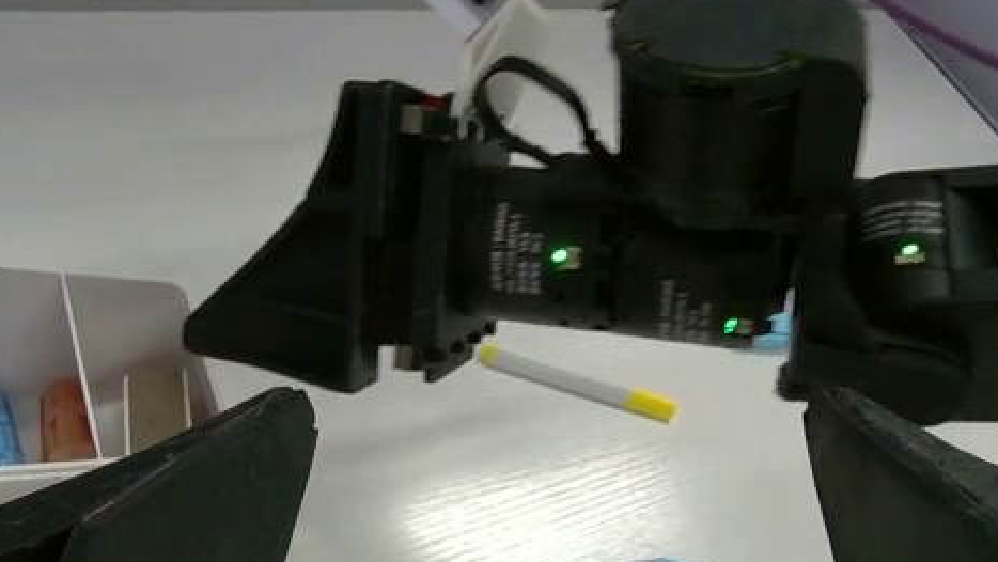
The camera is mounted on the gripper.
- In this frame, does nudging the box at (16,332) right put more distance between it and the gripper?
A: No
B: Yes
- A: No
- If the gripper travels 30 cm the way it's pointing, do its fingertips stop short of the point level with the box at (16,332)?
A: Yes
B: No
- B: No
